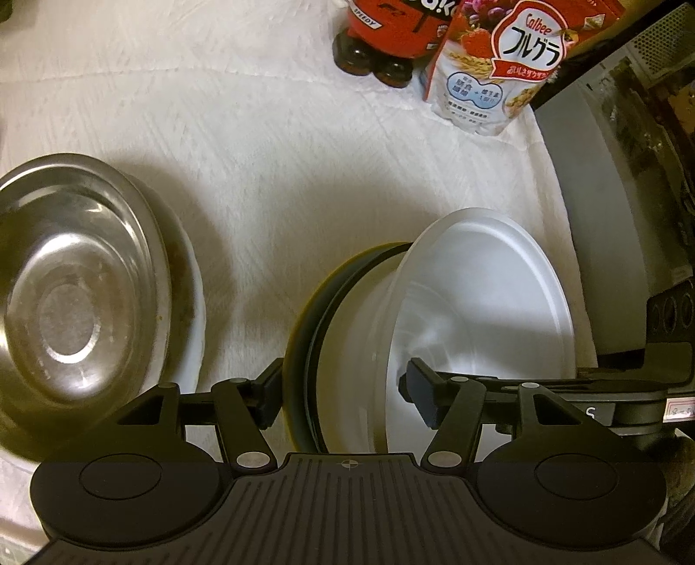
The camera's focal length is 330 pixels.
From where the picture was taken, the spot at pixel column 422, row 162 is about 0.286 m away.
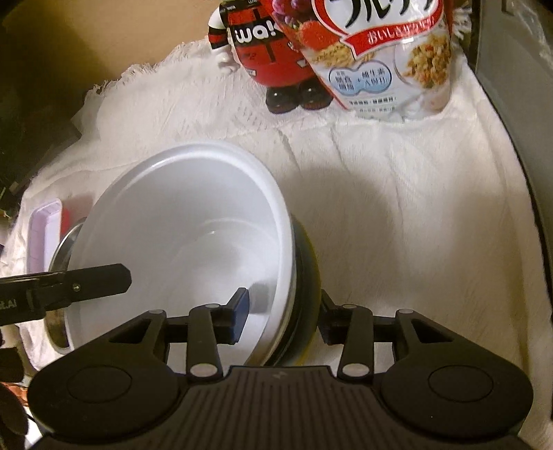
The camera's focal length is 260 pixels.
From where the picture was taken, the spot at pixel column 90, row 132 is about 0.387 m away.
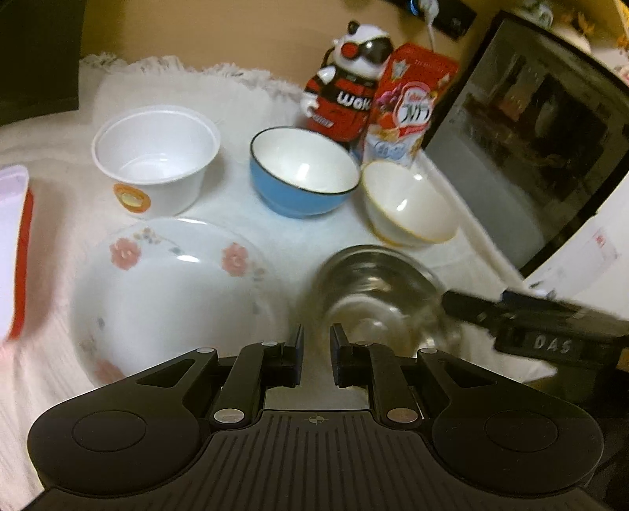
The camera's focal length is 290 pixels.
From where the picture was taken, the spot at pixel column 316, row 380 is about 0.259 m away.
